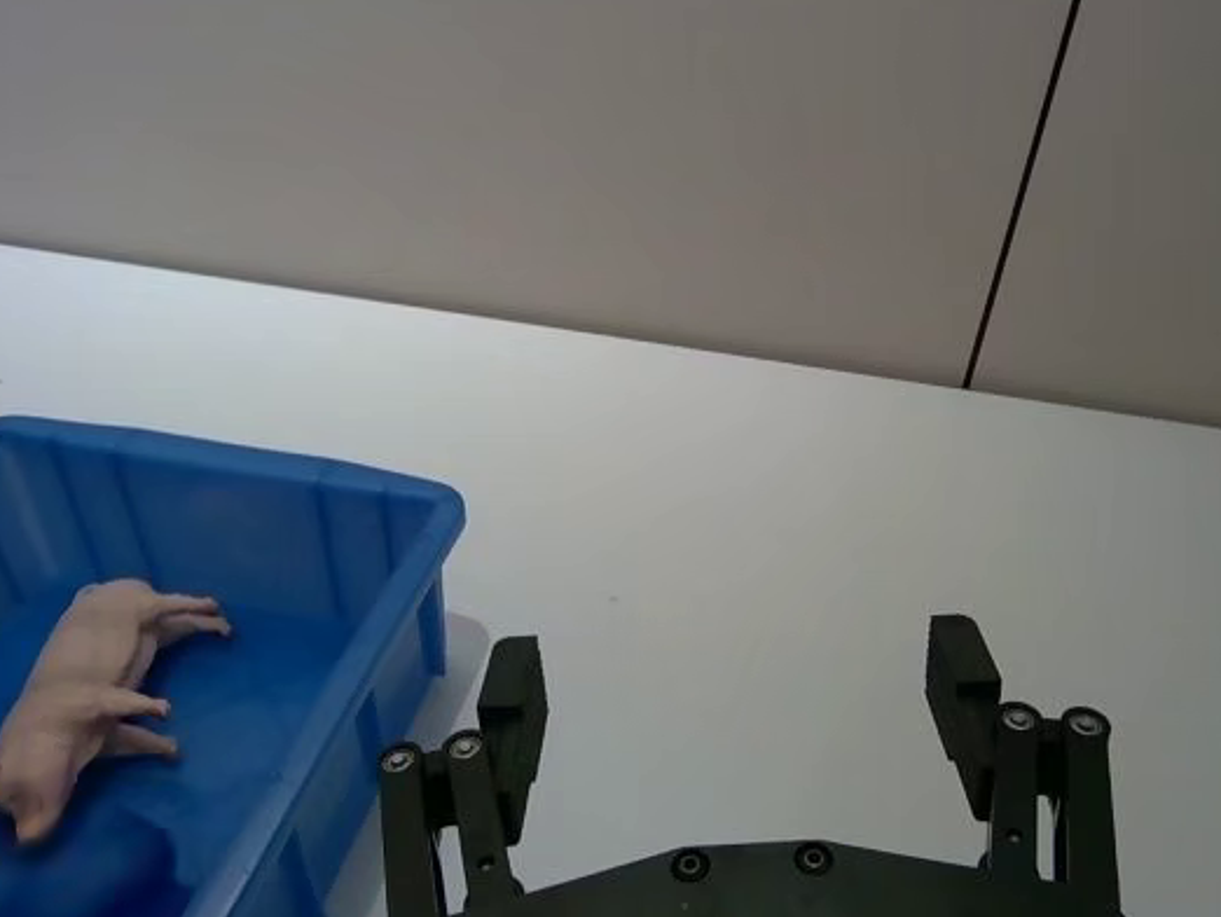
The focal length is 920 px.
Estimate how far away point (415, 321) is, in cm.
55.6
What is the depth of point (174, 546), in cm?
34.0
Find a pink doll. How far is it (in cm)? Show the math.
Pixel: (85, 712)
Edge pixels: (16, 832), (179, 595)
Apparent span = sqrt((179 - 16)**2 + (832 - 595)**2) = 288 px
Physical span ~ 8.5 cm
Distance from the camera = focal length * physical span / apparent span = 920 * 8.5 / 288 = 27.2 cm
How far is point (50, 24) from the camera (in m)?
0.51
